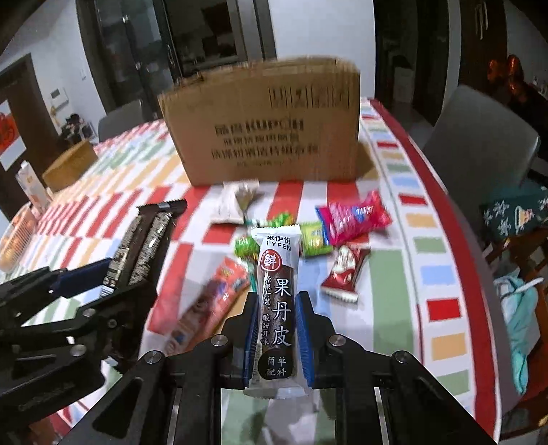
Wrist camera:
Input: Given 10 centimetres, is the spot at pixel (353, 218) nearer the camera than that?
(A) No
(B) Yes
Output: (A) No
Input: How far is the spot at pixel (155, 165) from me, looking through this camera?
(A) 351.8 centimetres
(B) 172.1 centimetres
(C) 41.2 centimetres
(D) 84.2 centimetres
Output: (C) 41.2 centimetres
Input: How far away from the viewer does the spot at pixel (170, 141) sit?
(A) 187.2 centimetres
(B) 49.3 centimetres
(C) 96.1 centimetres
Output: (B) 49.3 centimetres
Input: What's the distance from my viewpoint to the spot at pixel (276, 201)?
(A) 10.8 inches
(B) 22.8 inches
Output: (A) 10.8 inches
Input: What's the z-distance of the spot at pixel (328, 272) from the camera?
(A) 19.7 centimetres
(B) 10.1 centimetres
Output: (A) 19.7 centimetres
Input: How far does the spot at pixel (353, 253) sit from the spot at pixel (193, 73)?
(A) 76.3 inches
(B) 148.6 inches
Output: (B) 148.6 inches
